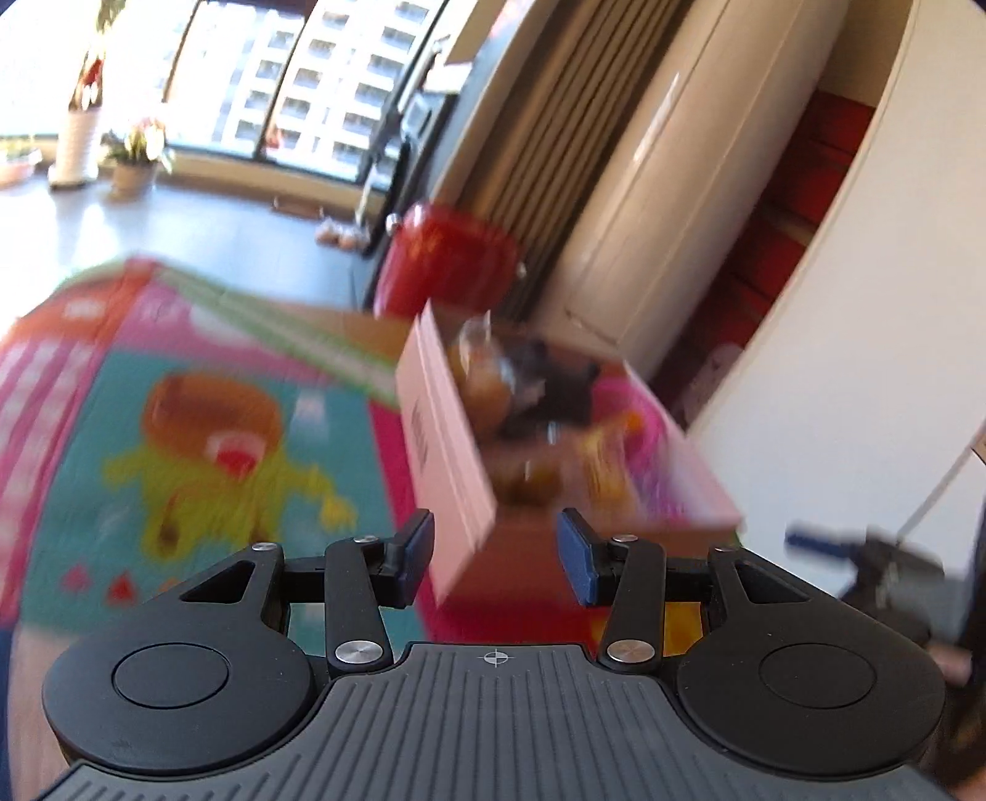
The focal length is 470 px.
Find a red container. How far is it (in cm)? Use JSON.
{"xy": [447, 257], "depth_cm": 85.0}
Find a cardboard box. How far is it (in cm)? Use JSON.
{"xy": [494, 552], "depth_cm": 20.3}
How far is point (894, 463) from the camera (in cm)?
51.3
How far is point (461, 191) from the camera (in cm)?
100.1
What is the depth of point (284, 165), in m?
2.233
